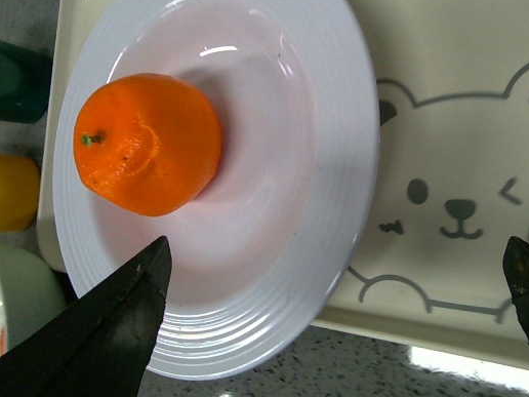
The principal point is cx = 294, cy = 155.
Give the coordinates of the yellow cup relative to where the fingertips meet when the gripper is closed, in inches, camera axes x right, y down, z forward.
(-9.4, -0.1, 8.6)

